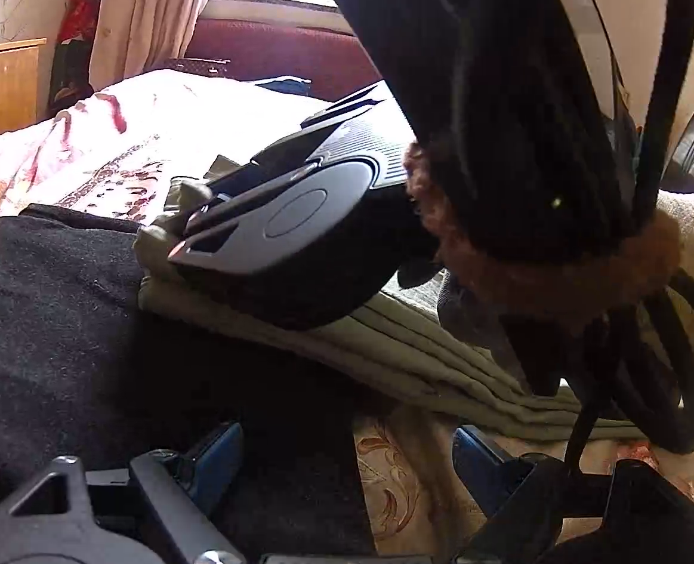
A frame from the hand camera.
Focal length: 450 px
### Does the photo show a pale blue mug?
no

### Does this frame include the olive-green pants?
yes

### is the black cloth @ x=16, y=331 closer than 6 cm to the camera
Answer 'null' if you can't see it.
no

